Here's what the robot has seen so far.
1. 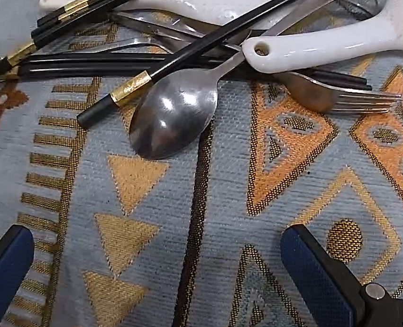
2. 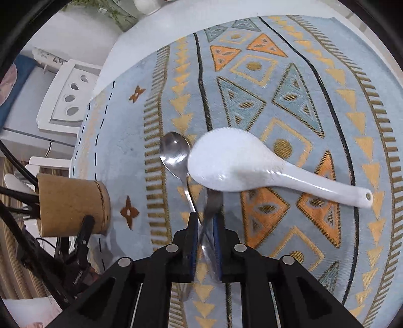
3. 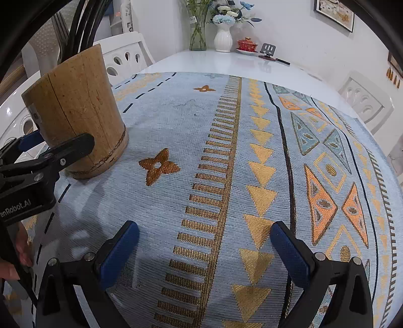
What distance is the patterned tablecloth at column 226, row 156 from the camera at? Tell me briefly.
Approximately 14.9 centimeters.
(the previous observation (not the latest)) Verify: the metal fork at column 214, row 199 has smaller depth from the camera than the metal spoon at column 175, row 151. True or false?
True
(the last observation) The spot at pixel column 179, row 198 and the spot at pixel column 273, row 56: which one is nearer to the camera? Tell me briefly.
That would be the spot at pixel column 179, row 198.
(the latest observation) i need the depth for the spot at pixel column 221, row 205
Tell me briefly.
About 12.1 centimeters.
